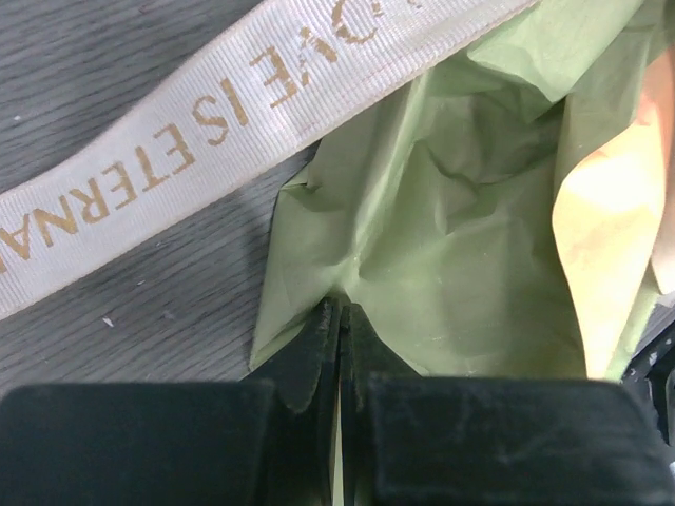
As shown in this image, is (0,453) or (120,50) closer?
(0,453)

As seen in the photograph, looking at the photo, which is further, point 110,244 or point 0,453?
point 110,244

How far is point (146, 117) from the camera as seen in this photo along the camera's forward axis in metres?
0.104

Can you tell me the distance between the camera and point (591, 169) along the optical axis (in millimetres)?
122

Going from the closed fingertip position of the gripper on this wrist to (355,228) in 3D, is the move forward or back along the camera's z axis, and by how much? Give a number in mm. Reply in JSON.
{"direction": "back", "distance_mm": 25}

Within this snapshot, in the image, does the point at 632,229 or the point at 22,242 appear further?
the point at 632,229

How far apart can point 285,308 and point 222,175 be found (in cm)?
4.2

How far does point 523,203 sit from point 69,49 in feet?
0.423

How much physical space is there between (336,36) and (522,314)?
0.350 ft

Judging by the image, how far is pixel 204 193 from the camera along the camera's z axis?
0.106 m

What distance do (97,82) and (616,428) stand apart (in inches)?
4.74

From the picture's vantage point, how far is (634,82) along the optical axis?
122mm

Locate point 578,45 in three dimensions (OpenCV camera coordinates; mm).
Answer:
(65, -56, 121)

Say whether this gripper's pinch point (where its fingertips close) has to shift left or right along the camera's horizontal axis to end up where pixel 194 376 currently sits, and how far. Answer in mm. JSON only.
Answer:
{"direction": "left", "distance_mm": 43}

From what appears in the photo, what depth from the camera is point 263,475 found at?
35 millimetres

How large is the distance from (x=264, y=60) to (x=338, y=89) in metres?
0.017

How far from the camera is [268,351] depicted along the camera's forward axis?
5.47 inches

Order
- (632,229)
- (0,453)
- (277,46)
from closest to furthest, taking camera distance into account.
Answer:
(0,453)
(277,46)
(632,229)

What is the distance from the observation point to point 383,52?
10.1 centimetres

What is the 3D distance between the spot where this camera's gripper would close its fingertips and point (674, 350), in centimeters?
24.9

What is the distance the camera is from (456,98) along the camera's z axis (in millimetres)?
135

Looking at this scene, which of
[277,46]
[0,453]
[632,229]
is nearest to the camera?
[0,453]

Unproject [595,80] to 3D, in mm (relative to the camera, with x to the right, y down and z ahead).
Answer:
(72, -48, 126)

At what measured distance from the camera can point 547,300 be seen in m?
0.149

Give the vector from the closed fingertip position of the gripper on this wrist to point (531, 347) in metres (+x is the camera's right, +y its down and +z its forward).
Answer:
(0.066, 0.013, 0.004)

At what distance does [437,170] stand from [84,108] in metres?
0.096

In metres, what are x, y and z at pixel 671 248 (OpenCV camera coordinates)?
(0.114, -0.002, 0.153)
